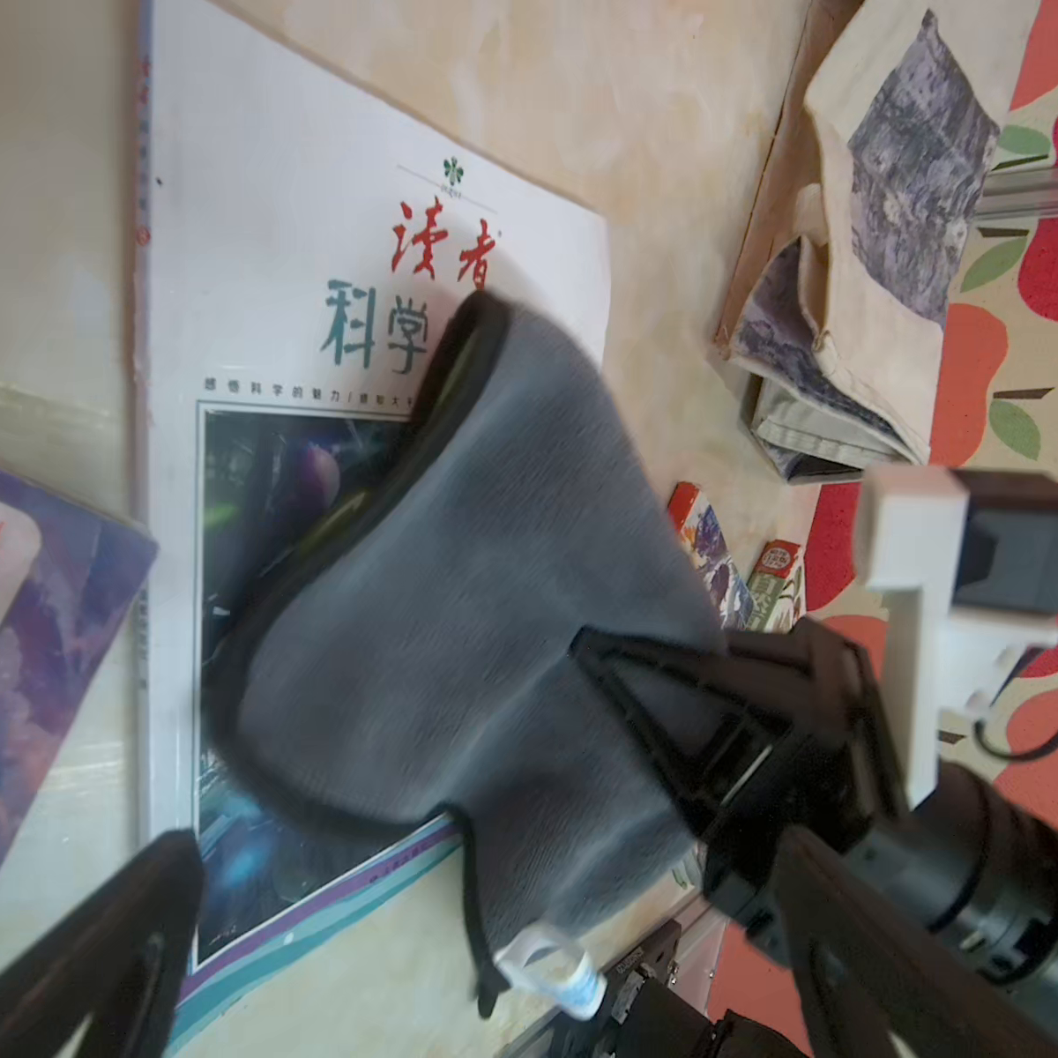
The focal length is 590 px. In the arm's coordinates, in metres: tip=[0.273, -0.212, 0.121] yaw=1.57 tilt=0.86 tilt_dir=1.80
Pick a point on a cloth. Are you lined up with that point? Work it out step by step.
Cloth: at (401, 696)
Where the gripper would land if it went straight down: (195, 634)
Gap right in the image ≈ 0.053 m
Gap up in the image ≈ -0.034 m
Image right, in the arm's axes = (cos(yaw), sin(yaw)) = (cos(1.57), sin(1.57)) = (0.001, 1.000)
Image up, in the arm's axes = (-sin(yaw), cos(yaw)) = (-1.000, 0.001)
Move = gap right * image right + gap up * image up = 0.053 * (0.001, 1.000) + (-0.034) * (-1.000, 0.001) = (0.034, 0.053) m
New position = tip + move = (0.273, -0.212) + (0.034, 0.053) = (0.307, -0.159) m
Distance to move = sqrt(0.034^2 + 0.053^2) = 0.063 m
Lined up (within 0.02 m)? 0.063 >= 0.02, so no
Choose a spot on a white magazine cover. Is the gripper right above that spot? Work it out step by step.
White magazine cover: at (324, 226)
Where the gripper would land if it went straight down: (195, 634)
Gap right in the image ≈ 0.051 m
Gap up in the image ≈ 0.102 m
Image right, in the arm's axes = (cos(yaw), sin(yaw)) = (cos(1.57), sin(1.57)) = (0.001, 1.000)
Image up, in the arm's axes = (-sin(yaw), cos(yaw)) = (-1.000, 0.001)
Move = gap right * image right + gap up * image up = 0.051 * (0.001, 1.000) + 0.102 * (-1.000, 0.001) = (-0.102, 0.051) m
New position = tip + move = (0.273, -0.212) + (-0.102, 0.051) = (0.171, -0.161) m
Distance to move = sqrt((-0.102)^2 + 0.051^2) = 0.114 m
Lined up (within 0.02 m)? 0.114 >= 0.02, so no
